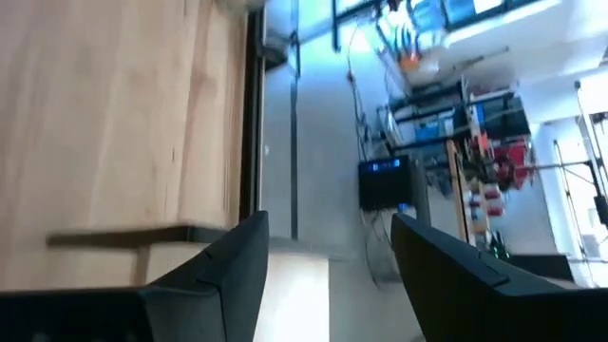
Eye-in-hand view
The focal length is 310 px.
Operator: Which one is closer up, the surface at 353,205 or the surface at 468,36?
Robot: the surface at 353,205
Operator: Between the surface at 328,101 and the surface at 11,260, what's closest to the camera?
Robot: the surface at 11,260
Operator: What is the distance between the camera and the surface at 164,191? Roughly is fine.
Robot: 0.3 m
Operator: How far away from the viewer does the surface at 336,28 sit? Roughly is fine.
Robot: 3.0 m
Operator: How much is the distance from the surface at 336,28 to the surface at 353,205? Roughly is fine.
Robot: 1.7 m
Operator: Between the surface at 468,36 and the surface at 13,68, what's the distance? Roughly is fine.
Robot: 5.4 m
